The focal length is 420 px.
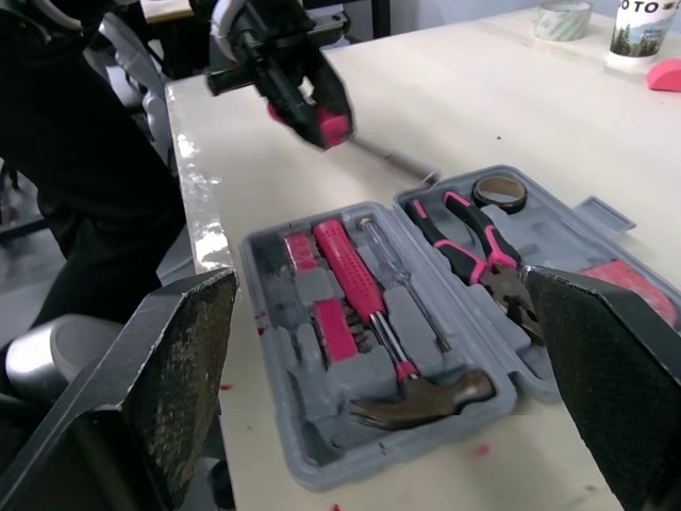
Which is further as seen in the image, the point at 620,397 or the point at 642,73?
the point at 642,73

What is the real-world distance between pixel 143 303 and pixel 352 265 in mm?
222

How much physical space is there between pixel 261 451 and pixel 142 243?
742mm

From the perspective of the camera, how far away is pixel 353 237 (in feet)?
1.072

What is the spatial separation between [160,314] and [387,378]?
0.180 m

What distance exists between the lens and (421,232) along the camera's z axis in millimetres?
319

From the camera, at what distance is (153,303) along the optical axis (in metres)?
0.072

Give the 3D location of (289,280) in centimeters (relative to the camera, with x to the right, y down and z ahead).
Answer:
(-3.7, 1.7, 29.9)

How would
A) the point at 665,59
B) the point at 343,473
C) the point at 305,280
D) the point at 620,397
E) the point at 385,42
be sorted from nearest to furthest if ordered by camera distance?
1. the point at 620,397
2. the point at 343,473
3. the point at 305,280
4. the point at 665,59
5. the point at 385,42

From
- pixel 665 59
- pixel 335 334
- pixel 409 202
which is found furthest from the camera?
pixel 665 59

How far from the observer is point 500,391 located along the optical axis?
21.5 centimetres

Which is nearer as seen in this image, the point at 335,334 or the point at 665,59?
the point at 335,334

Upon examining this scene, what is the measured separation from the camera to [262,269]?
0.312 meters

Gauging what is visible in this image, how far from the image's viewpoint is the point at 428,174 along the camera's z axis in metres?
0.397

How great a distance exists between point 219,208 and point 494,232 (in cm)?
24.9

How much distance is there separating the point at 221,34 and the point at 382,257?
18.7 cm

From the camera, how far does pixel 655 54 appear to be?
0.548 metres

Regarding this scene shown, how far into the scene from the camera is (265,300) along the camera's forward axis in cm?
28.3

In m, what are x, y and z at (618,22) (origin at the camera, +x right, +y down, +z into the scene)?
(0.368, -0.310, 0.547)

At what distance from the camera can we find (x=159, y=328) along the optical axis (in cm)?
6.5

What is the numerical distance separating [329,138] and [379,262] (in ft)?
0.307

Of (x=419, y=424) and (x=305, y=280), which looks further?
(x=305, y=280)

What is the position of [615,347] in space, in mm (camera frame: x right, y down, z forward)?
(45, 15, 68)
